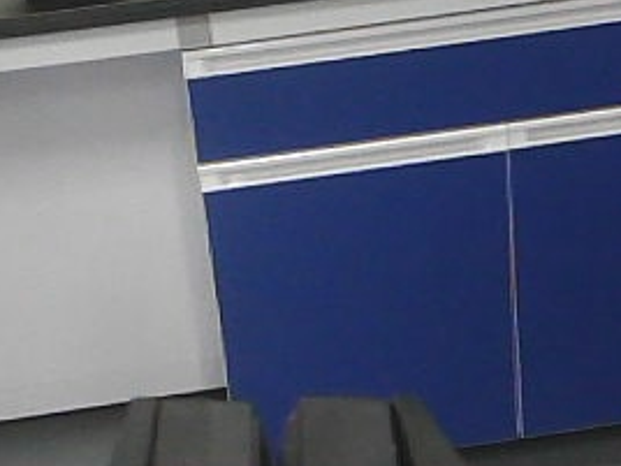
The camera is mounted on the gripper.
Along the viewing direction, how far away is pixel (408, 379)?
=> 1.53 m.
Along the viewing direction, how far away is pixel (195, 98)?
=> 1.35 m.
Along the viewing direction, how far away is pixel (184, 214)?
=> 1.78 m.
